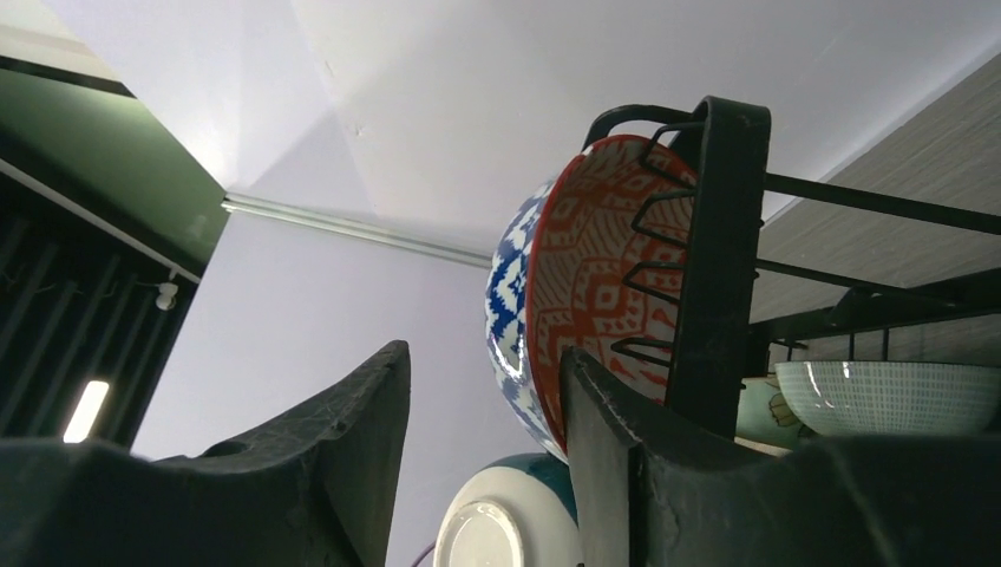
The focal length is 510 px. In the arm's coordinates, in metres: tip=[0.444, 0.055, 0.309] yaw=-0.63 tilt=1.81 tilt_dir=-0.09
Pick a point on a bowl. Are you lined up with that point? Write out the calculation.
Bowl: pixel (902, 398)
Where the gripper would land if lowered straight down: (502, 357)
Error right in the picture ≈ 0.042 m
Error up in the picture ≈ 0.120 m, after correcting for the viewing angle (in raw pixels, the point is below the landing spot)
Picture right, in the arm's axes = (cos(yaw), sin(yaw)) = (cos(-0.63), sin(-0.63)) = (0.808, -0.589)
Picture up, in the arm's axes = (-sin(yaw), cos(yaw)) = (0.589, 0.808)
Move = error right × picture right + error up × picture up = 0.042 × (0.808, -0.589) + 0.120 × (0.589, 0.808) = (0.105, 0.072) m
Goal = tip + move = (0.444, 0.055) + (0.105, 0.072) = (0.549, 0.127) m
Distance to move = √(0.105² + 0.072²) = 0.127 m
Lined up (within 0.02 m)? 0.127 ≥ 0.02, so no
